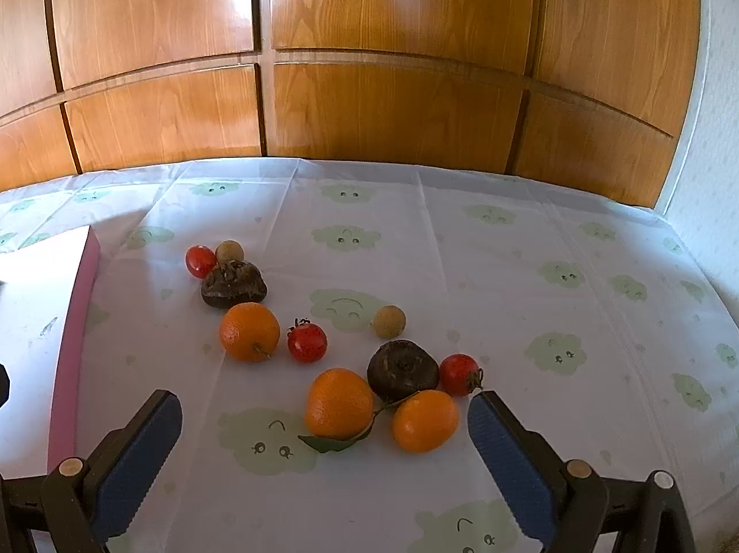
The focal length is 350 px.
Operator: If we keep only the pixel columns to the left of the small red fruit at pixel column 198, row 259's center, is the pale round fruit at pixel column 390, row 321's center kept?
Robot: no
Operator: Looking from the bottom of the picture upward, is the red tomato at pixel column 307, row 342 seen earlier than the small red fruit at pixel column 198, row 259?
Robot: yes
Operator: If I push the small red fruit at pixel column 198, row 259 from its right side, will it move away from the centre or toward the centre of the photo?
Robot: away from the centre
